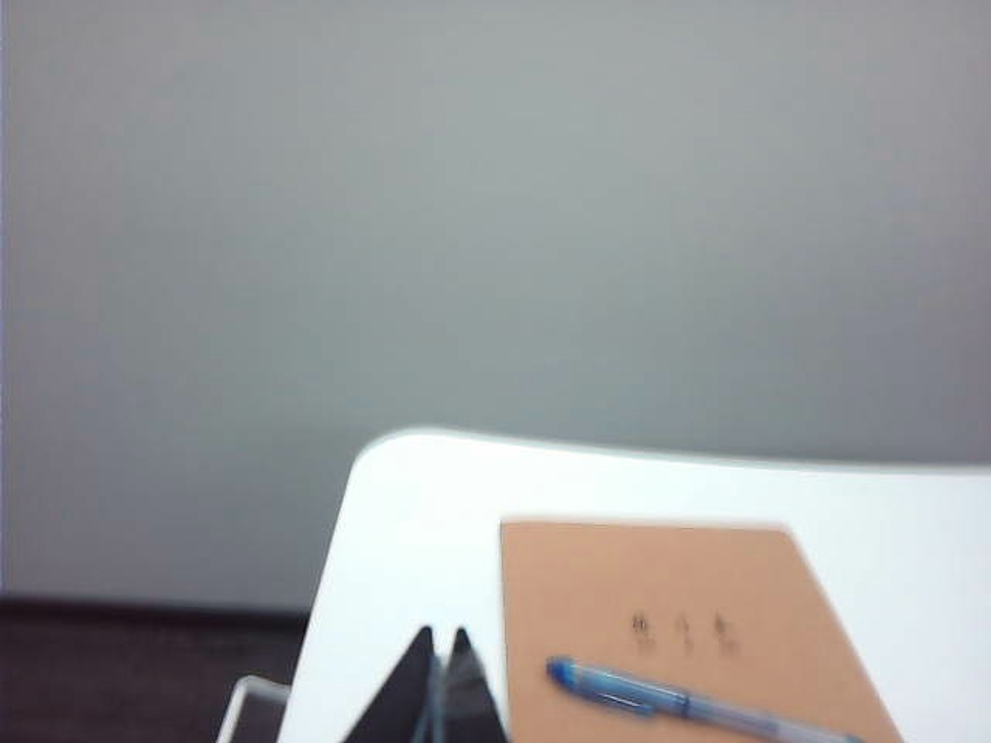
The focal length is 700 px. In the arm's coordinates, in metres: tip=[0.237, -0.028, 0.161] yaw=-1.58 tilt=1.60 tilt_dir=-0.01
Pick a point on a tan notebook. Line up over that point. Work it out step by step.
Tan notebook: at (717, 612)
Spot straight below the gripper: below the picture
Gap right in the picture ≈ 0.125 m
Gap up in the picture ≈ 0.213 m
Picture right, in the arm's axes = (cos(yaw), sin(yaw)) = (cos(-1.58), sin(-1.58)) = (-0.009, -1.000)
Picture up, in the arm's axes = (-sin(yaw), cos(yaw)) = (1.000, -0.009)
Move = gap right * picture right + gap up * picture up = 0.125 * (-0.009, -1.000) + 0.213 * (1.000, -0.009) = (0.212, -0.127) m
New position = tip + move = (0.237, -0.028) + (0.212, -0.127) = (0.449, -0.155) m
Distance to move = sqrt(0.212^2 + (-0.127)^2) = 0.247 m
Lined up before the move (within 0.02 m)? 0.247 >= 0.02, so no
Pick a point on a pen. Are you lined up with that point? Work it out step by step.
Pen: at (600, 684)
Spot straight below the gripper: below the picture
Gap right in the picture ≈ 0.057 m
Gap up in the picture ≈ 0.162 m
Picture right, in the arm's axes = (cos(yaw), sin(yaw)) = (cos(-1.58), sin(-1.58)) = (-0.009, -1.000)
Picture up, in the arm's axes = (-sin(yaw), cos(yaw)) = (1.000, -0.009)
Move = gap right * picture right + gap up * picture up = 0.057 * (-0.009, -1.000) + 0.162 * (1.000, -0.009) = (0.161, -0.058) m
New position = tip + move = (0.237, -0.028) + (0.161, -0.058) = (0.398, -0.086) m
Distance to move = sqrt(0.161^2 + (-0.058)^2) = 0.171 m
Lined up (within 0.02 m)? 0.171 >= 0.02, so no
